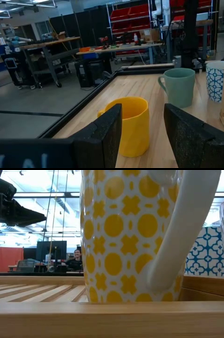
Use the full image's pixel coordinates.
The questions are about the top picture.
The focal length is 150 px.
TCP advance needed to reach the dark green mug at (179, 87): 291 millimeters.
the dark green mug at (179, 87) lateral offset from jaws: 118 millimeters right.
